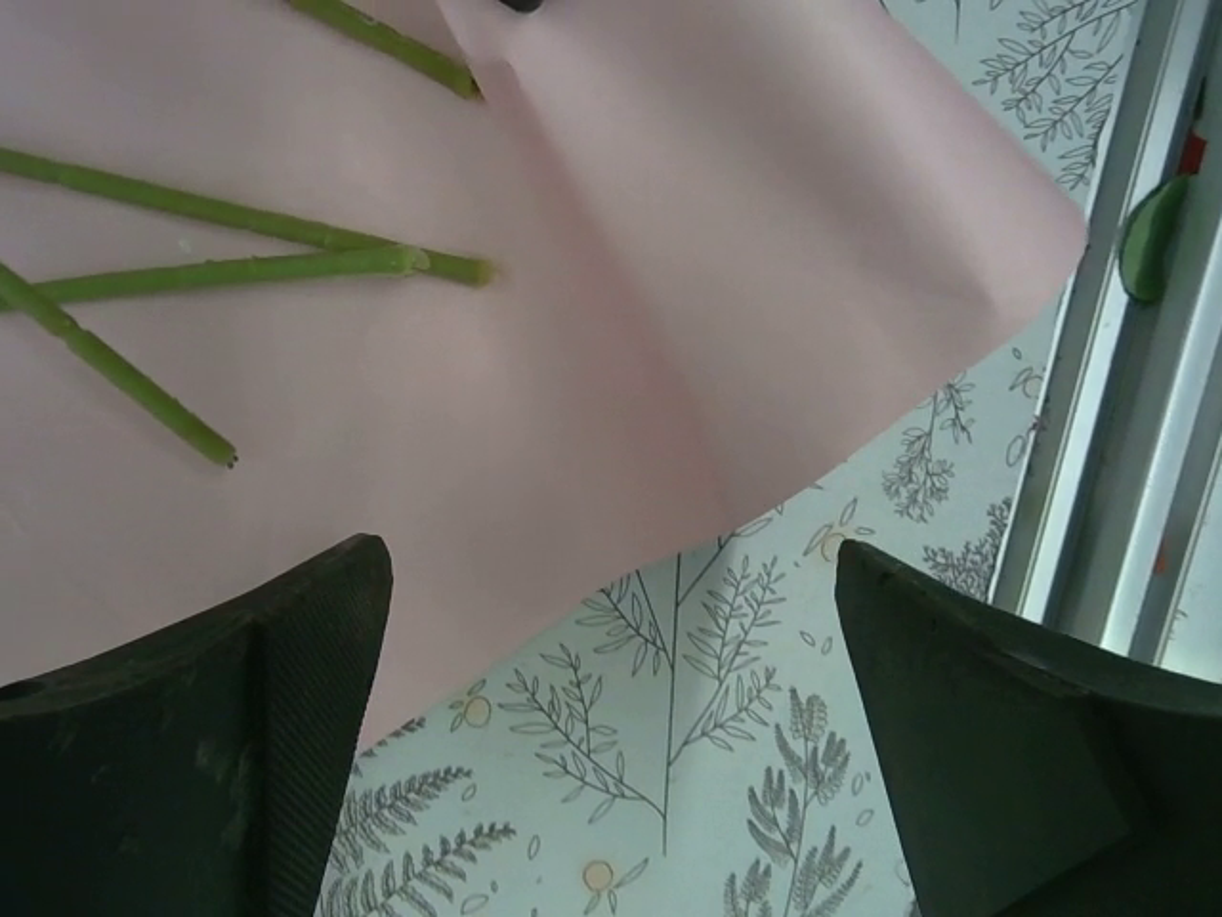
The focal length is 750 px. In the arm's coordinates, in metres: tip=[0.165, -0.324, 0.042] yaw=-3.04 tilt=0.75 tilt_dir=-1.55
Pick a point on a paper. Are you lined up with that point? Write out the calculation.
Paper: pixel (489, 411)
Spot straight below the gripper: (602, 520)
Error right in the image ≈ -0.026 m
Error up in the image ≈ 0.027 m
Image right, in the arm's axes = (cos(yaw), sin(yaw)) = (cos(-3.04), sin(-3.04)) = (-0.995, -0.101)
Image up, in the arm's axes = (-sin(yaw), cos(yaw)) = (0.101, -0.995)
Move = error right · image right + error up · image up = -0.026 · (-0.995, -0.101) + 0.027 · (0.101, -0.995) = (0.029, -0.024) m
Goal = tip + move = (0.165, -0.324) + (0.029, -0.024) = (0.194, -0.348) m
Length of the move = √(0.029² + (-0.024)²) = 0.038 m
Lined up (within 0.02 m)? 0.038 ≥ 0.02, so no
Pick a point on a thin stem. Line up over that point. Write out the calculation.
Thin stem: pixel (396, 258)
Spot straight below the gripper: (602, 520)
Error right in the image ≈ -0.047 m
Error up in the image ≈ 0.062 m
Image right, in the arm's axes = (cos(yaw), sin(yaw)) = (cos(-3.04), sin(-3.04)) = (-0.995, -0.101)
Image up, in the arm's axes = (-sin(yaw), cos(yaw)) = (0.101, -0.995)
Move = error right · image right + error up · image up = -0.047 · (-0.995, -0.101) + 0.062 · (0.101, -0.995) = (0.053, -0.057) m
Goal = tip + move = (0.165, -0.324) + (0.053, -0.057) = (0.218, -0.381) m
Length of the move = √(0.053² + (-0.057)²) = 0.078 m
Lined up to begin with (within 0.02 m)? 0.078 ≥ 0.02, so no
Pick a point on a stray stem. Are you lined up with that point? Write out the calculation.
Stray stem: pixel (128, 383)
Spot straight below the gripper: (602, 520)
Error right in the image ≈ -0.109 m
Error up in the image ≈ 0.035 m
Image right, in the arm's axes = (cos(yaw), sin(yaw)) = (cos(-3.04), sin(-3.04)) = (-0.995, -0.101)
Image up, in the arm's axes = (-sin(yaw), cos(yaw)) = (0.101, -0.995)
Move = error right · image right + error up · image up = -0.109 · (-0.995, -0.101) + 0.035 · (0.101, -0.995) = (0.112, -0.024) m
Goal = tip + move = (0.165, -0.324) + (0.112, -0.024) = (0.277, -0.348) m
Length of the move = √(0.112² + (-0.024)²) = 0.115 m
Lined up (within 0.02 m)? 0.115 ≥ 0.02, so no
